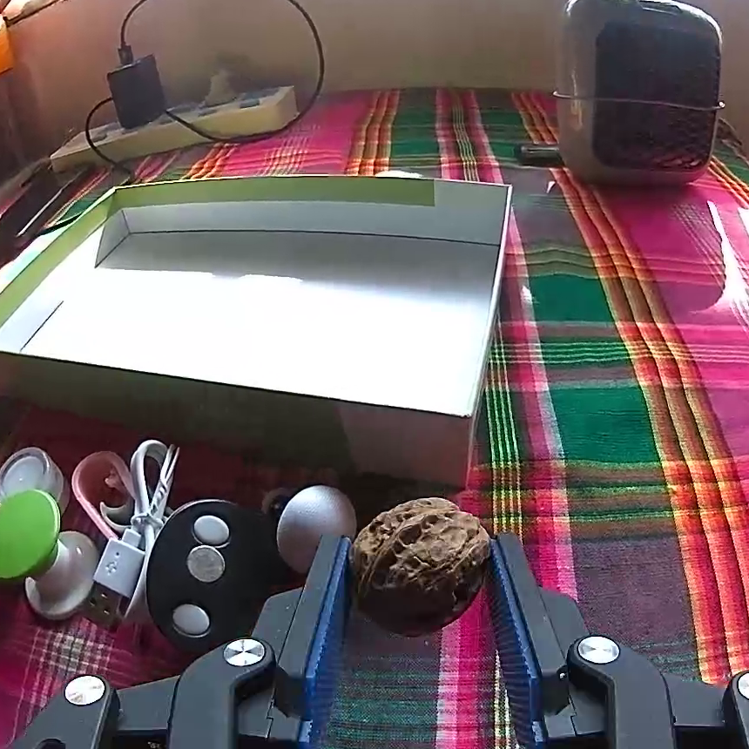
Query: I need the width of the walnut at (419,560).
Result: about 1.1 inches
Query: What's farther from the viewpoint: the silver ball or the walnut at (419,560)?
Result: the silver ball
